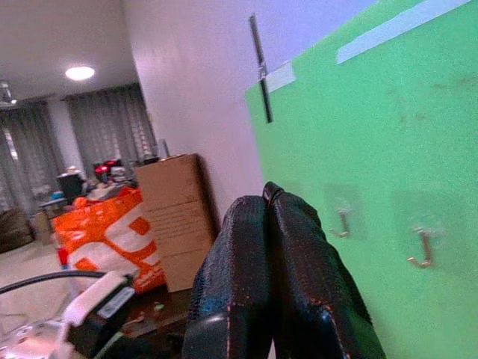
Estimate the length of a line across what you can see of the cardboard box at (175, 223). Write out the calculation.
Actual size ≈ 18.2 cm
Opposite edges: (152, 230), (211, 214)
Apparent size = √((211 - 152)² + (230 - 214)²) = 61 px
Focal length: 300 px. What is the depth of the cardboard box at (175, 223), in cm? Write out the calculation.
Distance from the camera = focal length · actual size / apparent size = 300 · 18.2 / 61 = 89.5 cm
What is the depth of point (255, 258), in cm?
6.3
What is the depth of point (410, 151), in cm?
19.9
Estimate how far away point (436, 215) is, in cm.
19.4
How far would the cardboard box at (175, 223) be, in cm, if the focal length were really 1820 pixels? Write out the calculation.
Distance from the camera = focal length · actual size / apparent size = 1820 · 18.2 / 61 = 543.0 cm
